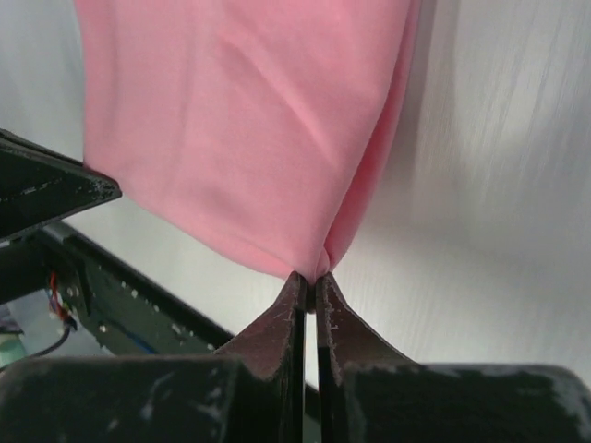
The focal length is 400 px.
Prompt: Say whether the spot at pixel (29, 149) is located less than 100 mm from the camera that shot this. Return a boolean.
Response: False

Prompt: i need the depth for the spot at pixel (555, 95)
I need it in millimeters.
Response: 112 mm

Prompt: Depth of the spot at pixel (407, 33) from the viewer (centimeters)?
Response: 13.3 cm

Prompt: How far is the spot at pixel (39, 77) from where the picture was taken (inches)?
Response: 14.0 in

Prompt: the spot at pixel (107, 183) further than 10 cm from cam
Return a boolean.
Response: True

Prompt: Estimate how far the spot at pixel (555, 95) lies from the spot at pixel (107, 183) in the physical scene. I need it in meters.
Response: 0.262 m

